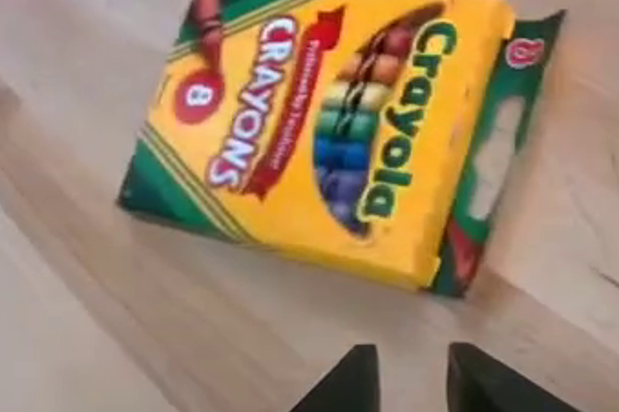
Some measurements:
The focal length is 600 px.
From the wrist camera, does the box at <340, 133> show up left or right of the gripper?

left

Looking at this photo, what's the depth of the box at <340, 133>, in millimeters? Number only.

147

